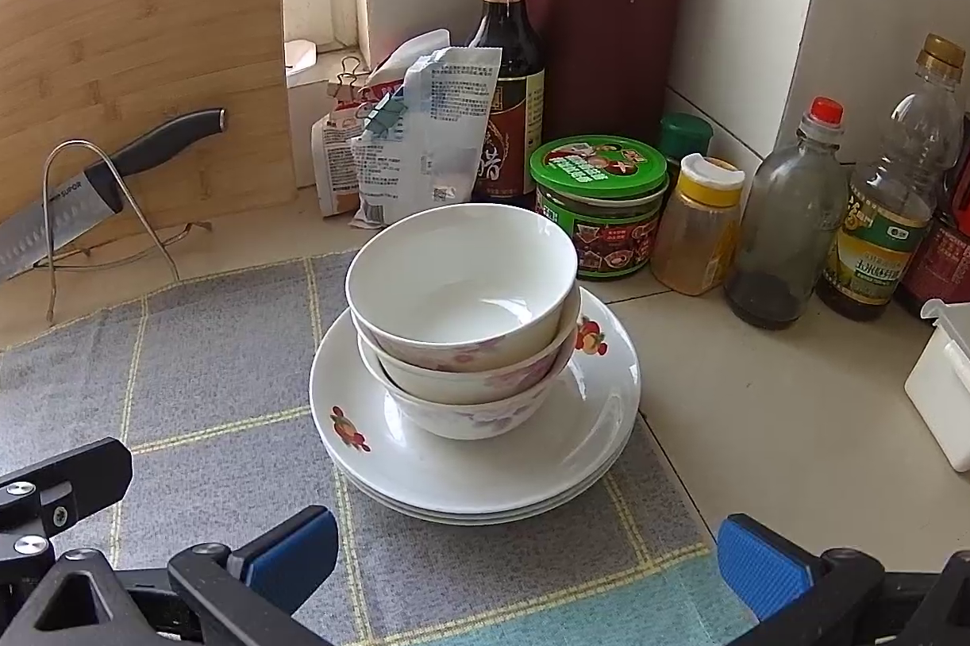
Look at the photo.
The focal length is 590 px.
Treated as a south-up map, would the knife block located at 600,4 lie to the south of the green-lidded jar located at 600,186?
yes

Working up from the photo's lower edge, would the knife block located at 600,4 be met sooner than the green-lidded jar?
no

